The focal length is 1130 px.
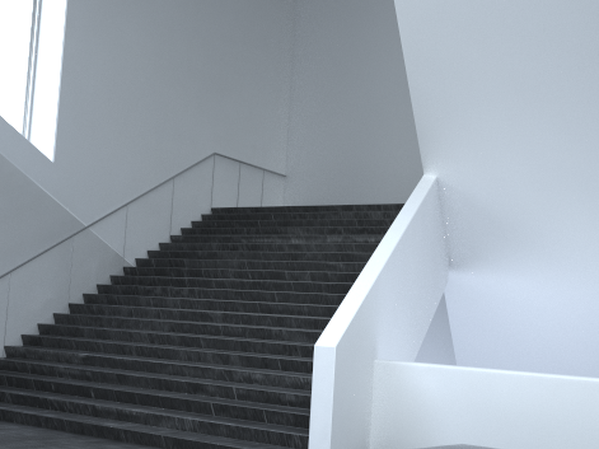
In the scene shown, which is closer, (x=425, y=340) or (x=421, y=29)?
(x=421, y=29)

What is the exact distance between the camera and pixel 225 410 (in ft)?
42.2

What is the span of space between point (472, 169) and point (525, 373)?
16.2 ft

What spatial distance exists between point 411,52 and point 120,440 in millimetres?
6228

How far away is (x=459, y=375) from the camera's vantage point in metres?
12.1

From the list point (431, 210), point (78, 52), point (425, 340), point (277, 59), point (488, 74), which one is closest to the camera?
point (488, 74)

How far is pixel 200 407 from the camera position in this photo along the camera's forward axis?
43.1 feet

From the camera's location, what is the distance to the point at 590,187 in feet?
47.9

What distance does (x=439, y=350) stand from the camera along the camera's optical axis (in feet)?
73.9

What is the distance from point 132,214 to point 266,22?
6695 mm

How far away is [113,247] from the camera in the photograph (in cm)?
1939

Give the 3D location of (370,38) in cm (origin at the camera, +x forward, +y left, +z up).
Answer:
(2445, -155, 405)

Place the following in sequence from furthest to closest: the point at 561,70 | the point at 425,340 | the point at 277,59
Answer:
the point at 277,59, the point at 425,340, the point at 561,70

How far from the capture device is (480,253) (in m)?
17.5

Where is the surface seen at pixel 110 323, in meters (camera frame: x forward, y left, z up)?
(17.04, 2.84, -1.49)

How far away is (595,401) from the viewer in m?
11.1

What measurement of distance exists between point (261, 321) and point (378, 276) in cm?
309

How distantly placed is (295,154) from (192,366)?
11.8 meters

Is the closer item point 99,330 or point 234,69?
point 99,330

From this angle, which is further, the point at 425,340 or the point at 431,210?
the point at 425,340

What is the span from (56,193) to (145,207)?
8.64ft

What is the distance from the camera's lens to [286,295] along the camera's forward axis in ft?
53.3

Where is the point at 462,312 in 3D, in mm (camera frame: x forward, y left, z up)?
(19304, -2790, -1501)
